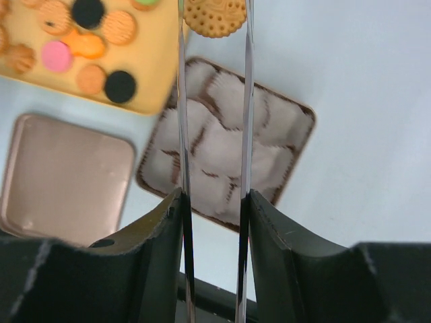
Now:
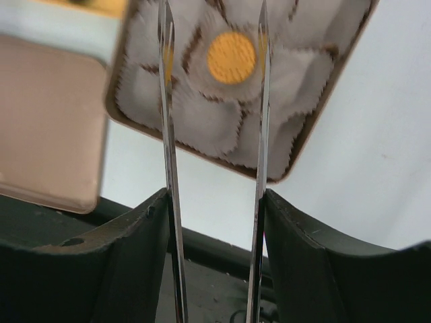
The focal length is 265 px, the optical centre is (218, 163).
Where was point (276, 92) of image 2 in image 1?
[255, 172]
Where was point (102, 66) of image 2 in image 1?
[131, 146]
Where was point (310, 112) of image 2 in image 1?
[278, 187]
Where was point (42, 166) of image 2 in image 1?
[68, 218]
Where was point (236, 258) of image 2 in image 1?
[222, 299]
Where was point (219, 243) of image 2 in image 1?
[209, 286]
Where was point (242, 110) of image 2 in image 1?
[231, 183]
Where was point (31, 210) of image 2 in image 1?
hidden
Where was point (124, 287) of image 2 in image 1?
on the gripper
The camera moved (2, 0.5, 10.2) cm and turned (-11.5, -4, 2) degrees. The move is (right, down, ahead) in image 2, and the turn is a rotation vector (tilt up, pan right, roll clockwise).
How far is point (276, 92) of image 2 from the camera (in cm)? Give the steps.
Match in image 1: (255, 172)
Lens distortion: small
Corrected for the turn = (255, 172) rotated by (11.5, 4, -2) degrees = (274, 116)
Parallax in y = 116 - 92 = 24 px
Pixels from centre = 116 - 163 = -47 px
Depth = (focal length · move down - pixels from centre · move ahead) / parallax = (265 · 0.5 - (-47) · 10.2) / 24 = (132.5 - (-479.4)) / 24 = 611.9 / 24 = 25.5 cm
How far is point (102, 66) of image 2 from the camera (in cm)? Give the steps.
Match in image 1: (131, 146)
Lens distortion: small
Corrected for the turn = (131, 146) rotated by (11.5, 4, -2) degrees = (147, 95)
Parallax in x = 147 - 102 = 45 px
Pixels from centre = 147 - 218 = -71 px
Depth = (focal length · move right - pixels from centre · move ahead) / parallax = (265 · 2 - (-71) · 10.2) / 45 = (530 - (-724.2)) / 45 = 1254.2 / 45 = 27.9 cm
